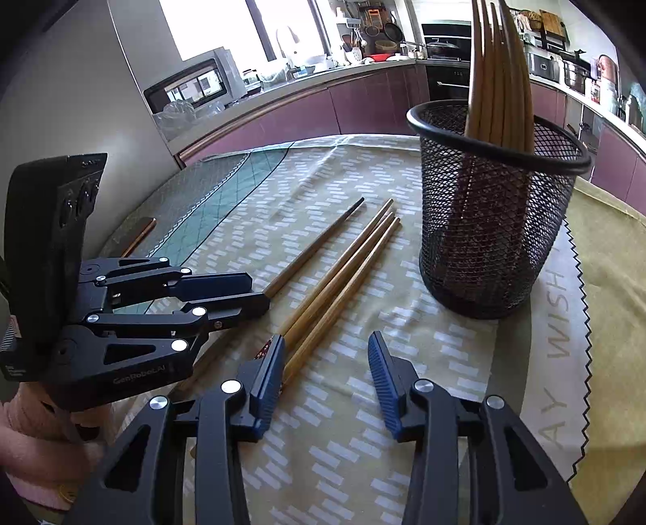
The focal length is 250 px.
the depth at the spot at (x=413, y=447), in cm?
8.8 cm

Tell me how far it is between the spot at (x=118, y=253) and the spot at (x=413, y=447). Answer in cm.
43.7 cm

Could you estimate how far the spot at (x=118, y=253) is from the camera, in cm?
29.2 cm

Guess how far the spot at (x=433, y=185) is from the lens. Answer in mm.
95 mm

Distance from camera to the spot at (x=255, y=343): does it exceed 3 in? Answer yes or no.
yes

